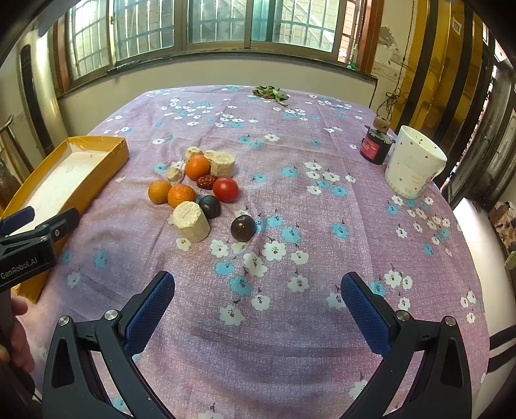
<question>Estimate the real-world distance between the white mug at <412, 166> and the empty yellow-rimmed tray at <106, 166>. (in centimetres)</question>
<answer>49</answer>
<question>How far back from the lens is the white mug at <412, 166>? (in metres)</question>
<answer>0.23</answer>
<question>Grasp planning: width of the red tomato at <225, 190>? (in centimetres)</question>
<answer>3</answer>
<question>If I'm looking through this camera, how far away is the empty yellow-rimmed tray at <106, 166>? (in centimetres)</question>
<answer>25</answer>
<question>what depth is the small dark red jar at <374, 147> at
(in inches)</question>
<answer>12</answer>
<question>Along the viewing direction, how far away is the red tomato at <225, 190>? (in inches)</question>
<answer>9</answer>
